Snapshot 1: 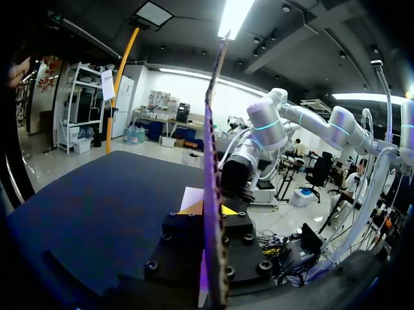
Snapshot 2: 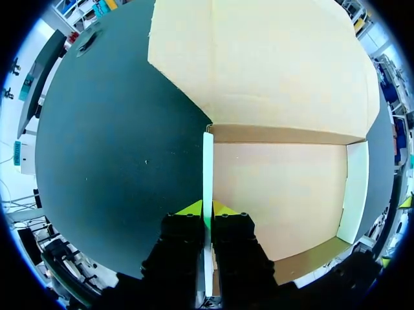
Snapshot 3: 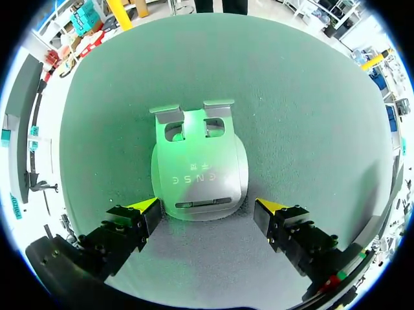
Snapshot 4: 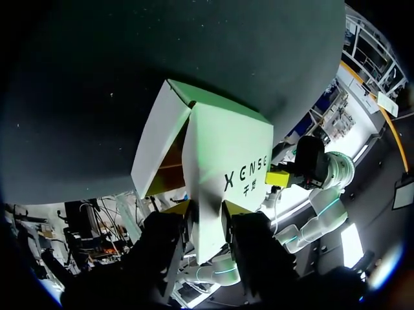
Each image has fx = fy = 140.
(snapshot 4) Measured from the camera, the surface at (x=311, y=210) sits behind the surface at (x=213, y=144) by 3.3 meters.
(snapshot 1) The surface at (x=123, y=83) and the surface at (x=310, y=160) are 7.5 meters apart.
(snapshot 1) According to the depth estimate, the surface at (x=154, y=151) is 3.3 meters from the camera.
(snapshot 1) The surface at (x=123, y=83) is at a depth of 3.1 meters.
